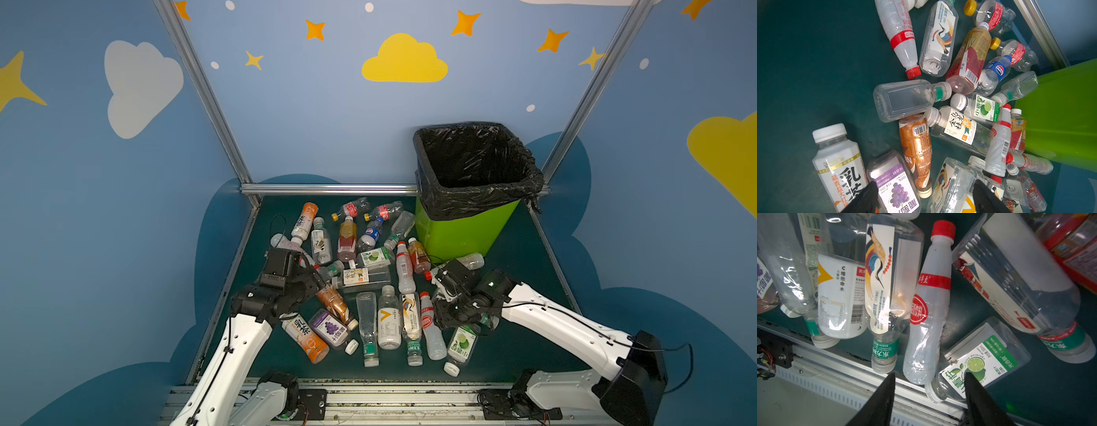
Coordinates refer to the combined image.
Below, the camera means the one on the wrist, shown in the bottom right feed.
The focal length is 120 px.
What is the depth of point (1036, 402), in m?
0.210
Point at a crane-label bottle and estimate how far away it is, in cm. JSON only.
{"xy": [884, 286], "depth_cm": 13.7}
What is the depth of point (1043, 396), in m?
0.204
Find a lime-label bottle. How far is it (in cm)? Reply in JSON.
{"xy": [981, 358], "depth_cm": 16.3}
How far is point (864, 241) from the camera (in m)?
0.143
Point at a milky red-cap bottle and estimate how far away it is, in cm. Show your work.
Location: (928, 316)
Edges: (913, 299), (948, 305)
Size in the image = sqrt((948 - 913)^2 + (305 - 299)^2) = 36 px
True size ≈ 4.3 cm
Depth = focal length * true size / size in the image = 120 * 4.3 / 36 = 14.3 cm
